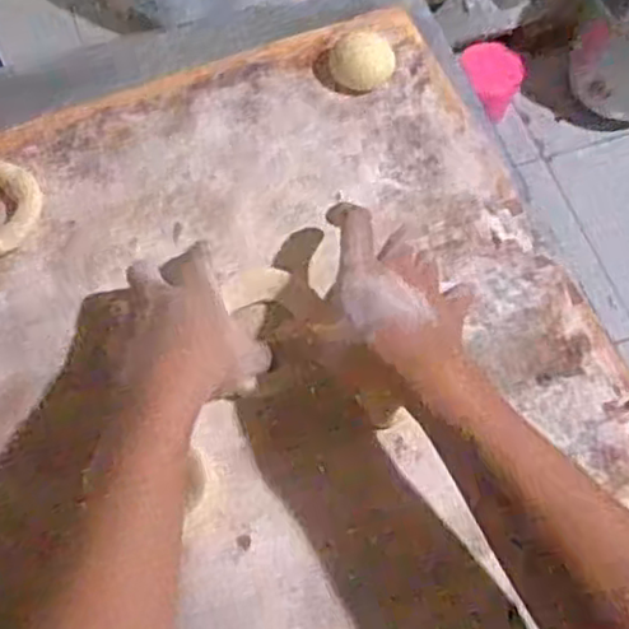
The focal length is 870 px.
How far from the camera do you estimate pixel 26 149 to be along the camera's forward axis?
644mm

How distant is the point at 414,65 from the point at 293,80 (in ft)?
0.320

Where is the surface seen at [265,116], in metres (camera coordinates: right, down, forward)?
(-0.039, -0.154, 0.673)

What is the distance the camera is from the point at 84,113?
0.667m

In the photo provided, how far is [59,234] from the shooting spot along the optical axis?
2.049ft

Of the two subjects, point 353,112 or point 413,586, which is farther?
point 353,112

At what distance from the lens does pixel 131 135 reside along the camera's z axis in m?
0.664

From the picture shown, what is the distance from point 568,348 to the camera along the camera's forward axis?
0.605 meters

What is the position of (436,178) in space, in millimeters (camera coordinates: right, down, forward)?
(90, -102, 658)

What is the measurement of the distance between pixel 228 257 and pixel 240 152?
91mm

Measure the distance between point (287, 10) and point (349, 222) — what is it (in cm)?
141.0

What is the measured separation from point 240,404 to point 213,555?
9.9 centimetres

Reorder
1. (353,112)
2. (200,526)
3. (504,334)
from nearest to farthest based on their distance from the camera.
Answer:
(200,526) → (504,334) → (353,112)

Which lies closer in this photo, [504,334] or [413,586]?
[413,586]

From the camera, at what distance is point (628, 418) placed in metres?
0.585

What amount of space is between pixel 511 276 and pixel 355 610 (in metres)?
0.254

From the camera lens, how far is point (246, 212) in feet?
2.101

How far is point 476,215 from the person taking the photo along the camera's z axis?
647 millimetres

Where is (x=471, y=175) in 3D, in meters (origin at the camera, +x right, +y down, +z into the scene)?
(0.117, -0.105, 0.663)

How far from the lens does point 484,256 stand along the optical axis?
2.074ft

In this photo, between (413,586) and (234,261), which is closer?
(413,586)

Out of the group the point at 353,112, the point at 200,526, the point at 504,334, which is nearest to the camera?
the point at 200,526

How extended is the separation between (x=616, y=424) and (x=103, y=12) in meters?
1.687
